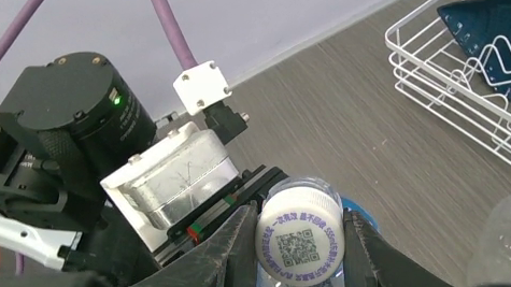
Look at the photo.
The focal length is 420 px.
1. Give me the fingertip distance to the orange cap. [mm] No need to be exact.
not in this picture
